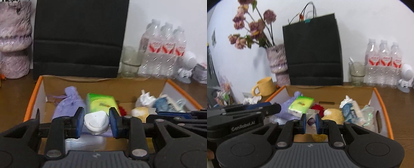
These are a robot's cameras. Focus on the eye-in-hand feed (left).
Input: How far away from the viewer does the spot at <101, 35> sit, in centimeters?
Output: Roughly 38.4 cm.
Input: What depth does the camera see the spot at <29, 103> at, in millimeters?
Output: Roughly 207 mm.
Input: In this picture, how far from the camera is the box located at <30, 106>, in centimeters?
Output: Roughly 20.2 cm.
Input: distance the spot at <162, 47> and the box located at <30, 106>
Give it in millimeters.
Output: Roughly 472 mm.
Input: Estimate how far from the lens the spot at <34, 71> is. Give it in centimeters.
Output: Roughly 38.7 cm.
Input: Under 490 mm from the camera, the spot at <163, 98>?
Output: Yes.
